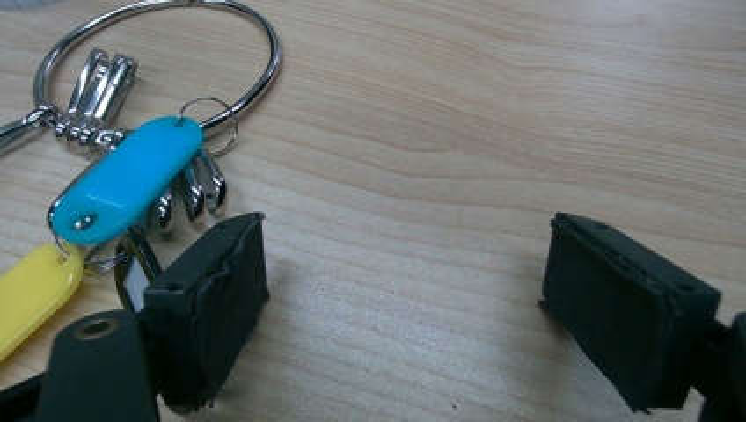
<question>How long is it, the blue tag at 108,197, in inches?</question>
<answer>1.8 in or so.</answer>
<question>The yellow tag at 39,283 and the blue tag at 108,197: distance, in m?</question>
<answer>Approximately 0.029 m.</answer>
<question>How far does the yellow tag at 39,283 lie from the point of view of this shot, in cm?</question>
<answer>Approximately 9.7 cm.</answer>
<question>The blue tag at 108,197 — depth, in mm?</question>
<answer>94 mm, roughly.</answer>
